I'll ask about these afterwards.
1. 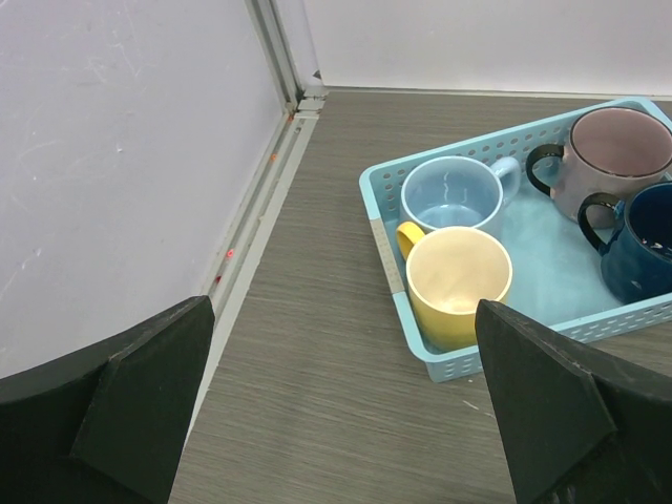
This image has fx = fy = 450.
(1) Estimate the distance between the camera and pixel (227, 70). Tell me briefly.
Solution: Around 56.1 centimeters.
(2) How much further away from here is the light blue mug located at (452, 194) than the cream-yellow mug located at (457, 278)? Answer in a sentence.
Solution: I'd say 9.7 centimeters.
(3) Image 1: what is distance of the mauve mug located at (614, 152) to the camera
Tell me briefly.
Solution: Approximately 40.4 centimeters.
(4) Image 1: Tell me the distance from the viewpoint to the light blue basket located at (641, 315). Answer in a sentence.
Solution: The light blue basket located at (641, 315) sits about 35.3 centimeters away.
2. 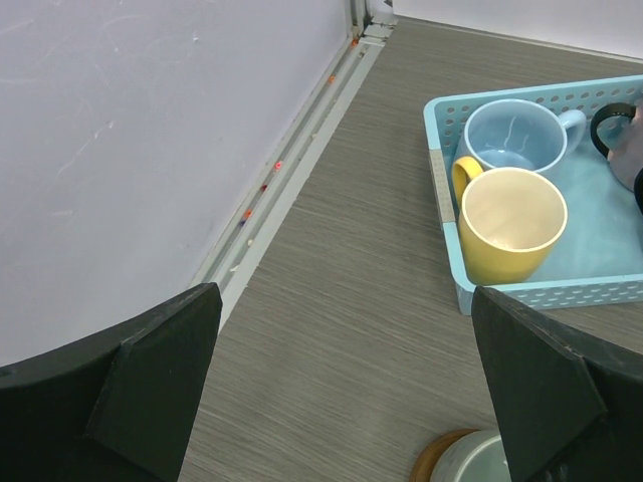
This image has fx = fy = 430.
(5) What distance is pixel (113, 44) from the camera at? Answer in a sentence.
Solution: It's about 33.8 centimeters away.
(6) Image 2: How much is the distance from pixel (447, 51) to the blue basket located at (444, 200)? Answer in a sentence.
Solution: My estimate is 31.1 centimeters.
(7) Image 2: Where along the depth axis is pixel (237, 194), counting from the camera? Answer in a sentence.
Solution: I'd say 55.5 centimeters.
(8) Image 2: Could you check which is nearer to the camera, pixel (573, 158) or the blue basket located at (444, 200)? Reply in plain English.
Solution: The blue basket located at (444, 200), by the look of it.
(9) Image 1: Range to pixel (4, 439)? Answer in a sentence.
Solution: Pixel (4, 439) sits about 6.2 centimeters away.
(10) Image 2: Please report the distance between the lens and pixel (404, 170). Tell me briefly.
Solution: 49.1 centimeters from the camera.
